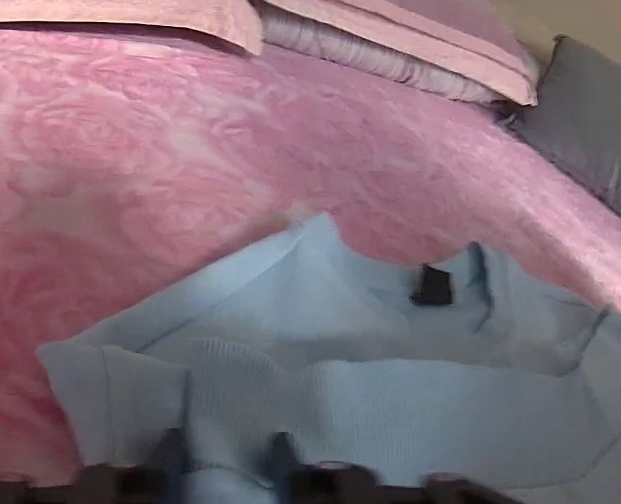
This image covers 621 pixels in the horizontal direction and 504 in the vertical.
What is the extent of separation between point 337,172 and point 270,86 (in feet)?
0.583

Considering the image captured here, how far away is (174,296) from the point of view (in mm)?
217

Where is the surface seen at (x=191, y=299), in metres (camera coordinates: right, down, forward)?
(-0.053, 0.021, 0.222)

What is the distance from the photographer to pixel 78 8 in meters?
0.456

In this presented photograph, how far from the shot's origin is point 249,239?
12.43 inches

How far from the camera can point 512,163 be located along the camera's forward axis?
2.589 ft

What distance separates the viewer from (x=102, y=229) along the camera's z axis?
0.264 metres

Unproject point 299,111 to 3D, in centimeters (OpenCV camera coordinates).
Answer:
(-0.9, -15.3, 54.4)

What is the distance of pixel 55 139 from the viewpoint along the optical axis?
0.318 metres

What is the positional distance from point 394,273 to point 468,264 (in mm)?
91

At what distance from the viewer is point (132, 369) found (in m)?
0.165

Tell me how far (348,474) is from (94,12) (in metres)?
0.534

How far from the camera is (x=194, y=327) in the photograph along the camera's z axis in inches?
8.39

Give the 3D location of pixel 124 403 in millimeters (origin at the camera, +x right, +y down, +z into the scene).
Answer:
(-61, 50, 156)

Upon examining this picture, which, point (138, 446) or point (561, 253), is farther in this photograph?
point (561, 253)

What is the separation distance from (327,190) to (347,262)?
122mm

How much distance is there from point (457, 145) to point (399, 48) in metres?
0.202

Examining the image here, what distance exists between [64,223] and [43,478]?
154 millimetres

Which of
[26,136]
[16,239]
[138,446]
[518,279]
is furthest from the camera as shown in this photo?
[518,279]

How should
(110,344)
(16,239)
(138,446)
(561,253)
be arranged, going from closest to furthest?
1. (138,446)
2. (110,344)
3. (16,239)
4. (561,253)

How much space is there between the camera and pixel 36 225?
0.796 feet

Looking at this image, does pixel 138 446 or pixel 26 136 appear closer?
pixel 138 446

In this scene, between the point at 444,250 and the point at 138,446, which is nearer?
the point at 138,446
